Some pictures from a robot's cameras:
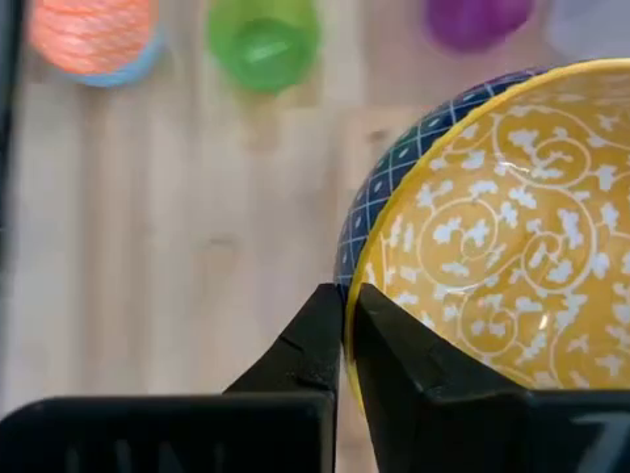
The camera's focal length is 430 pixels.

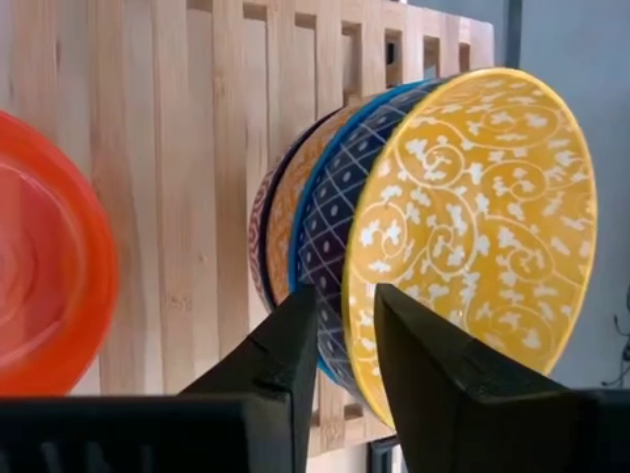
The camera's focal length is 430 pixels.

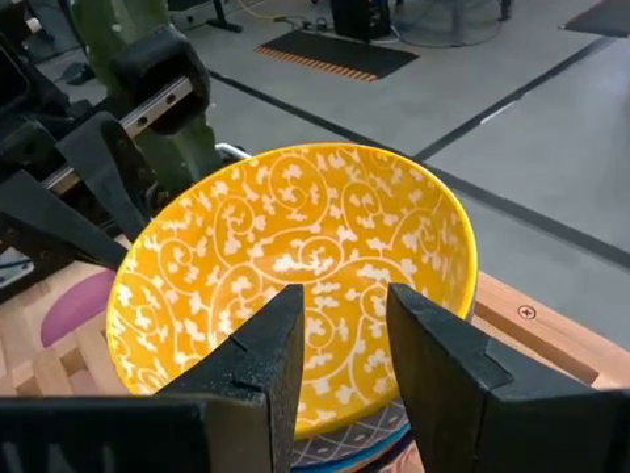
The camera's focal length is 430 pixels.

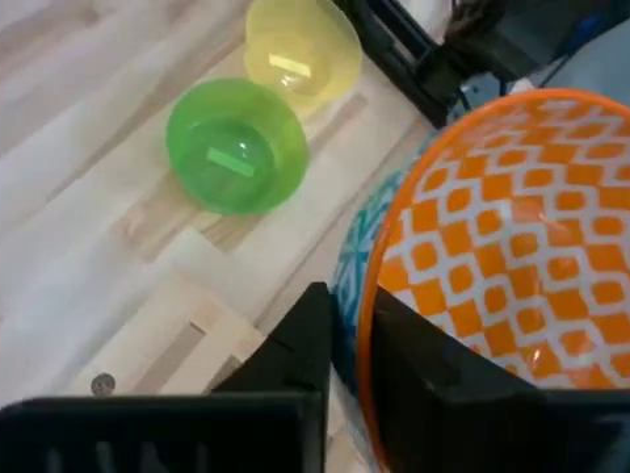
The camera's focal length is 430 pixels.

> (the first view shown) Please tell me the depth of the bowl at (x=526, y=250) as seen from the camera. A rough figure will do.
~15 cm
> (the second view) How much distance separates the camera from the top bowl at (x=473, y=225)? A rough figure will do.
~18 cm
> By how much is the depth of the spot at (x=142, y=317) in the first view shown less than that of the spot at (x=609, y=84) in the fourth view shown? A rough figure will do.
182 cm
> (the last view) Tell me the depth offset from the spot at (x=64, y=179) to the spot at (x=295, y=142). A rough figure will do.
~5 cm
